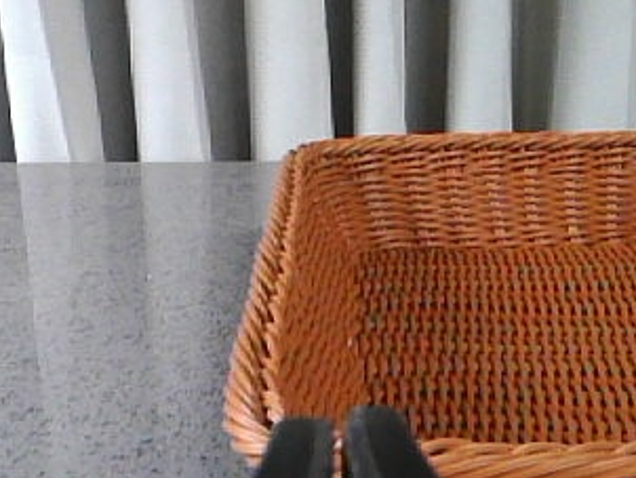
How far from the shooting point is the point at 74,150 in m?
0.787

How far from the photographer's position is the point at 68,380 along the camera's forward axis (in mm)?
447

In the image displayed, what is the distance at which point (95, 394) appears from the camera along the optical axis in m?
0.433

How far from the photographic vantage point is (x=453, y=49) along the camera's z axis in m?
0.765

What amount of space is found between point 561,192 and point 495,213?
3.6cm

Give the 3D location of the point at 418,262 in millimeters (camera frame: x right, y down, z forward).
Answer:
(52, 12, 536)

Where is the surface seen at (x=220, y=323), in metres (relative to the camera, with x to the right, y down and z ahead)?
(-0.047, 0.040, 0.498)

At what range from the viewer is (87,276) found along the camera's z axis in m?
0.564

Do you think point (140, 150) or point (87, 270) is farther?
point (140, 150)

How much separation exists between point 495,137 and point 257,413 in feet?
1.025

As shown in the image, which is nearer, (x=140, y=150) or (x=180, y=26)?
(x=180, y=26)

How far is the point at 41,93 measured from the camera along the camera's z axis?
771 millimetres

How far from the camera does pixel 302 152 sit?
0.541 meters

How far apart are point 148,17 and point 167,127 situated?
0.271 feet

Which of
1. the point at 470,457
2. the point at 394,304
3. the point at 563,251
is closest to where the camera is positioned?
the point at 470,457

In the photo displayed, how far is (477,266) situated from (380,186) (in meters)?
0.070

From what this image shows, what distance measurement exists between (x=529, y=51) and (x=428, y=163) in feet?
0.856

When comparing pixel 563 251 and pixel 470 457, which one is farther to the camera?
pixel 563 251

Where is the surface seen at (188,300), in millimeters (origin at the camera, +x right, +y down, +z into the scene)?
(-65, 31, 526)

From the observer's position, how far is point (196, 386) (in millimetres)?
435

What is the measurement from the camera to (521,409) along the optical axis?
39.4 cm

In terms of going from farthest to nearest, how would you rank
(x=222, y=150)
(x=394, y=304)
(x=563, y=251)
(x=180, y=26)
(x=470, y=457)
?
(x=222, y=150)
(x=180, y=26)
(x=563, y=251)
(x=394, y=304)
(x=470, y=457)

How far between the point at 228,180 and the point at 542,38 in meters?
0.257
